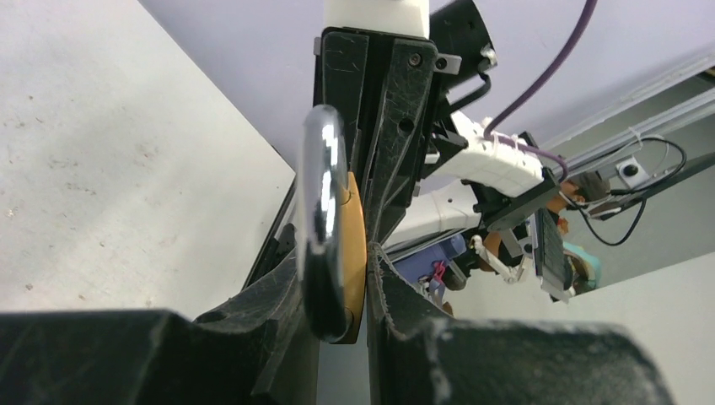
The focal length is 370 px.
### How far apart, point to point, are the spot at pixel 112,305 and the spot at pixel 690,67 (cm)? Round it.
~106 centimeters

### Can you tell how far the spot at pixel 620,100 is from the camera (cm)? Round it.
Approximately 78 centimeters.

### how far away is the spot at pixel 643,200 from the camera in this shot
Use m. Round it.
The camera is 0.57 meters from the spot at pixel 643,200.

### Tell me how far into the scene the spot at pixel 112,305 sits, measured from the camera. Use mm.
379 millimeters from the camera.

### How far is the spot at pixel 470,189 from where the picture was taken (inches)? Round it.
Its depth is about 21 inches.

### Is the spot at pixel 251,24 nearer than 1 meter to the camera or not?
Yep

